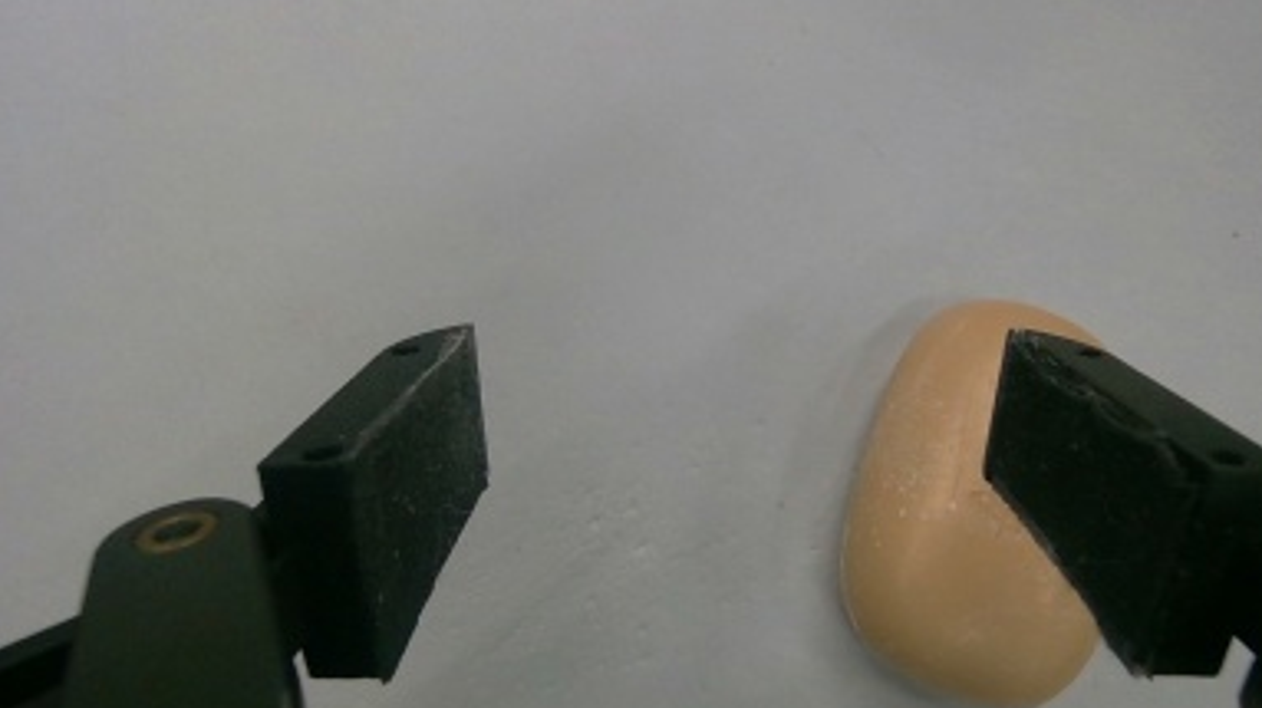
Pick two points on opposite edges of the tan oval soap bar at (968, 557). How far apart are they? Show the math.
Physical span ≈ 9.0 cm
Opposite edges: (968, 304), (968, 699)
Span in the image = 699 - 304 = 395 px
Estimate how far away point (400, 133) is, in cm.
20.5
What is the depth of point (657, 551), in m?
0.165
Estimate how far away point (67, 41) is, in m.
0.211
